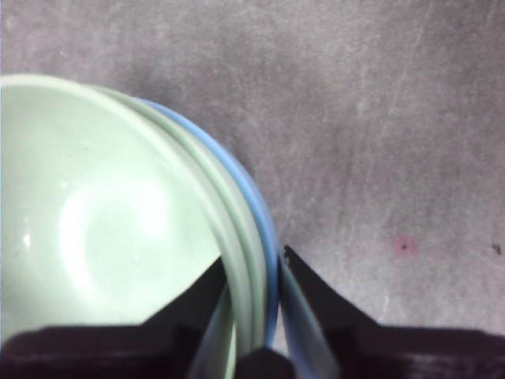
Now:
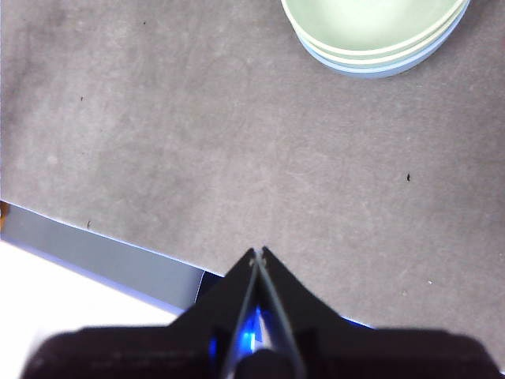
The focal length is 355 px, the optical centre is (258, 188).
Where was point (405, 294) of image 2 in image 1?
out of view
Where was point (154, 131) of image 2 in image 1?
out of view
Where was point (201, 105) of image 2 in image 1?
out of view
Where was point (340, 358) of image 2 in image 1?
on the gripper
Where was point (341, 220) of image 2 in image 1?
out of view
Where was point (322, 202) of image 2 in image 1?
out of view
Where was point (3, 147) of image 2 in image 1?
out of view
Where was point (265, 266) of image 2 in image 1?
on the gripper
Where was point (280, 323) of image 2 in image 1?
on the gripper
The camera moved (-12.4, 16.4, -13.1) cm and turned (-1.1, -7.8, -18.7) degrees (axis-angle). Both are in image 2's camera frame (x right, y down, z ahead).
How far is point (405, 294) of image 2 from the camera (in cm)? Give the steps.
Same point in image 1: out of view, so can't triangulate
Estimated depth ≈ 29.1 cm
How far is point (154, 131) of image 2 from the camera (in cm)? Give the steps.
Same point in image 1: out of view, so can't triangulate
Estimated depth ≈ 40.1 cm
